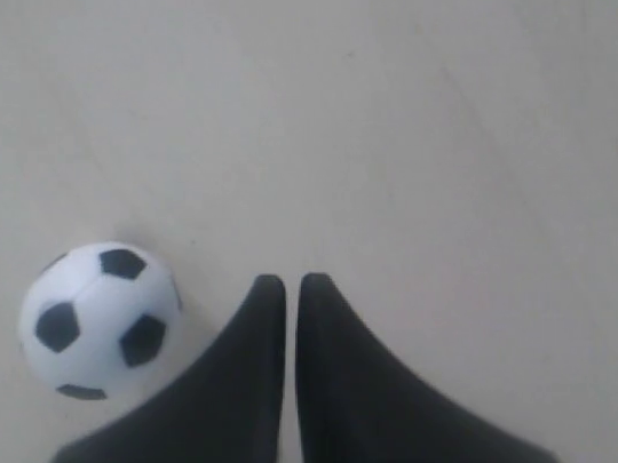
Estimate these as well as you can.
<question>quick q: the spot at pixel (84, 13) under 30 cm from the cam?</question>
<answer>Yes</answer>
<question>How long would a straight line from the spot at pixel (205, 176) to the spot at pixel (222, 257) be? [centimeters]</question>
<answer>2.2 cm</answer>
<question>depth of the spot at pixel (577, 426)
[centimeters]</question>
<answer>15.4 cm</answer>
